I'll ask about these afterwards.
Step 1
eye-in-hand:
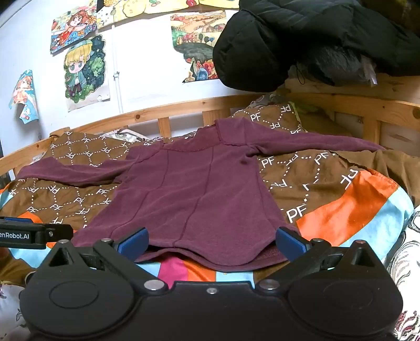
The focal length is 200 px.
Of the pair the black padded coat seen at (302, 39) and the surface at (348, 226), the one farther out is the black padded coat seen at (302, 39).
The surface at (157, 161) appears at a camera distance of 55.6 cm.
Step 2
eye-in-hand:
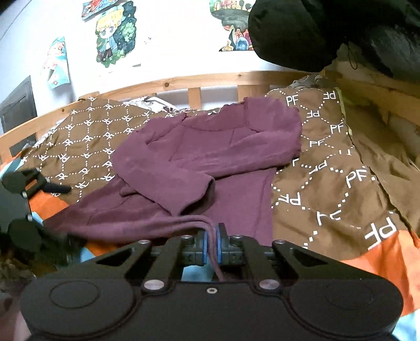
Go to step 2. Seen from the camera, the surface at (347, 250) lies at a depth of 14.5 cm.
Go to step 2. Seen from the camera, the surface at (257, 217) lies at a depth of 24.3 cm.
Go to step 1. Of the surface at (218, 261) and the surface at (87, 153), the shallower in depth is the surface at (218, 261).
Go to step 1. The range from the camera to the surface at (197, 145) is 57.0 cm.
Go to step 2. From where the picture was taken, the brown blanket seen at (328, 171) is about 24.6 cm away.
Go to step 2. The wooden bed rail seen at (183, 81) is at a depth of 68.5 cm.
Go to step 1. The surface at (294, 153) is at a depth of 41.5 cm.
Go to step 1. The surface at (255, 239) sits 26.0 cm from the camera.
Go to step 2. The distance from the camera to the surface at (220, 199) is 29.0 cm.
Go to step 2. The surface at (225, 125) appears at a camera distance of 49.1 cm.
